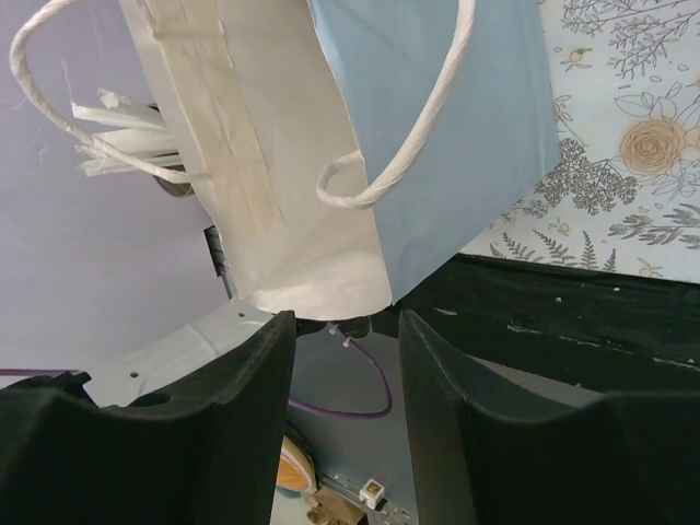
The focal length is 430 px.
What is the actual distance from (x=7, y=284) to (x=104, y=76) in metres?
0.321

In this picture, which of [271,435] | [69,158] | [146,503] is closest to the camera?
[146,503]

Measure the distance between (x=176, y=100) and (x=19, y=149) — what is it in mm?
472

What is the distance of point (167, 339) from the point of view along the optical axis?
408 mm

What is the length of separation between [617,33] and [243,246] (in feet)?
0.993

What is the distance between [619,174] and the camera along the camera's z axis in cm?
33.9

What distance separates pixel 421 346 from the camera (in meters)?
0.109

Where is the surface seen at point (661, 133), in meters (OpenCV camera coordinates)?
(0.229, -0.098, 0.312)

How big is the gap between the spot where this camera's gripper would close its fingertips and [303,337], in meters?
0.601

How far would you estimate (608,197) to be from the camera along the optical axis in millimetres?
351

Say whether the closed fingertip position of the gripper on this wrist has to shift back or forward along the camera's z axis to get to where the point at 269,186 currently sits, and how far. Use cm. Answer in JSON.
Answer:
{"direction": "forward", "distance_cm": 12.0}

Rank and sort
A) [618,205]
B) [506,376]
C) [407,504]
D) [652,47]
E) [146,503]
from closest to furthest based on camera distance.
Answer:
[146,503] → [652,47] → [618,205] → [506,376] → [407,504]

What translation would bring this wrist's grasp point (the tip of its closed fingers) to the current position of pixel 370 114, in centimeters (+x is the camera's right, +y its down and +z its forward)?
(0.9, -7.6, 1.0)

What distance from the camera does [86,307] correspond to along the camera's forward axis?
64.6cm

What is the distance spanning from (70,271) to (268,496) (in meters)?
0.650

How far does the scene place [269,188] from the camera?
0.269 metres

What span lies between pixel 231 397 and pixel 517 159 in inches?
10.52

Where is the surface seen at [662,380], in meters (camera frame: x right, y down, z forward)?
(0.280, 0.101, 0.382)

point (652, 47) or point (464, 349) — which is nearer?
point (652, 47)

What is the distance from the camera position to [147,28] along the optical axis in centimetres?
21.6

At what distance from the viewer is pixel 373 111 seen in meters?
0.161

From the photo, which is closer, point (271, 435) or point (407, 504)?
point (271, 435)

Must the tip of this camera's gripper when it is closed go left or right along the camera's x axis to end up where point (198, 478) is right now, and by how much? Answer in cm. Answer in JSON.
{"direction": "left", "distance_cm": 2.0}

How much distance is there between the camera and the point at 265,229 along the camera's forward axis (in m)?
0.264

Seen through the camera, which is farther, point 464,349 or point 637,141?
point 464,349

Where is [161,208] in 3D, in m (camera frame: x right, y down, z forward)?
(-0.314, -0.098, 0.711)

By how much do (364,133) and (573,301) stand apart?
335 mm
